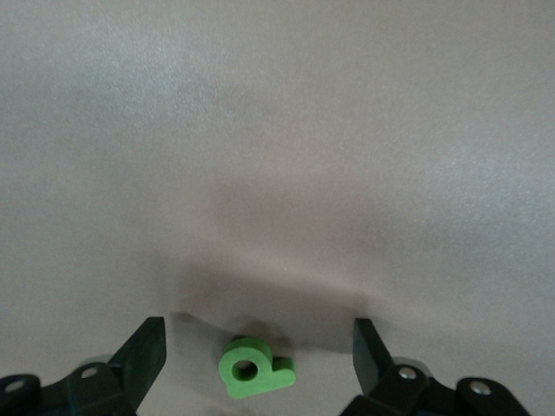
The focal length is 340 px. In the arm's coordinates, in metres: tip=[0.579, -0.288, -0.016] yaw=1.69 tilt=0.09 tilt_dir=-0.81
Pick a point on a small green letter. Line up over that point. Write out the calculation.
Small green letter: at (257, 367)
Where the gripper would land: (259, 338)
Error right in the image ~ 0.001 m
Error up in the image ~ -0.009 m
Image right, in the arm's axes = (cos(yaw), sin(yaw)) = (cos(1.69), sin(1.69)) = (-0.119, 0.993)
Image up, in the arm's axes = (-sin(yaw), cos(yaw)) = (-0.993, -0.119)
Move = error right * image right + error up * image up = 0.001 * (-0.119, 0.993) + (-0.009) * (-0.993, -0.119) = (0.009, 0.002) m
New position = tip + move = (0.579, -0.288) + (0.009, 0.002) = (0.588, -0.286) m
Distance to move = sqrt(0.009**2 + 0.002**2) = 0.009 m
Lined up before the move (within 0.02 m)? 0.009 < 0.02, so yes
